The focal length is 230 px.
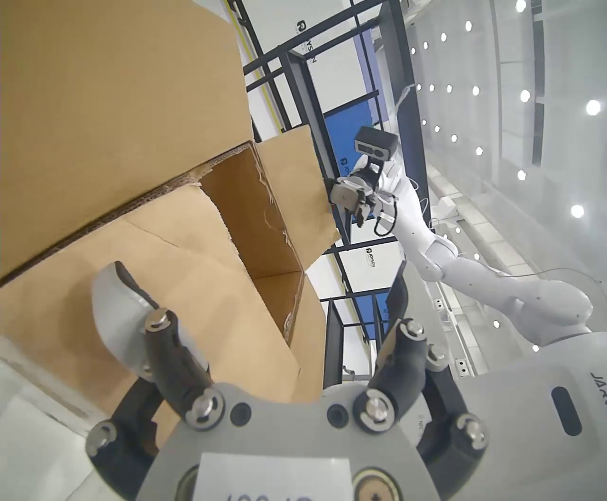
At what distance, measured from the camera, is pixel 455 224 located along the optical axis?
498.5cm

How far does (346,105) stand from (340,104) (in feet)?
0.22

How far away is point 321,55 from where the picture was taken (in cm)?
225.6

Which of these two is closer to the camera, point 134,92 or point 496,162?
point 134,92

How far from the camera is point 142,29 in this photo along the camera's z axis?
12.4 centimetres

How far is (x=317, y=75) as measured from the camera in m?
2.38

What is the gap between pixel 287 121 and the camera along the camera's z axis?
2794 mm

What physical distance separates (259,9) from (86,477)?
10.822 ft

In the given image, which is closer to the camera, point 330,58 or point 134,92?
point 134,92

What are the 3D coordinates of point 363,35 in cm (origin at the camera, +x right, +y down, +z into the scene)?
(72.5, -216.4, 211.3)

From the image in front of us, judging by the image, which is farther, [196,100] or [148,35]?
[196,100]

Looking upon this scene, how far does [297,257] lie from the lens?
406 millimetres

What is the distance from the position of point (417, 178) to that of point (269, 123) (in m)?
2.27

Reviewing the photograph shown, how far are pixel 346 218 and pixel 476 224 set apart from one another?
16.623 ft

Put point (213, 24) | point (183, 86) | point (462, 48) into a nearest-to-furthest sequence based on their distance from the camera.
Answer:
point (183, 86) < point (213, 24) < point (462, 48)

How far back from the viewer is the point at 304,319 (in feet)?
1.17

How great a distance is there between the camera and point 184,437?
0.174ft

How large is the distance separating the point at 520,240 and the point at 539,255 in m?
0.40

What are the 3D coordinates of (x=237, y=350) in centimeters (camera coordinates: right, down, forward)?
(-4.2, 7.7, 18.0)

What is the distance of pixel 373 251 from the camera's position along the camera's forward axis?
11.455ft

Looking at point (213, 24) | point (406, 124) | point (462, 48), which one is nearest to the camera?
point (213, 24)

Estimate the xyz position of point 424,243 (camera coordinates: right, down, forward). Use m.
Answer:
(0.313, -0.027, 0.521)

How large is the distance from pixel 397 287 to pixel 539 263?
552.7cm
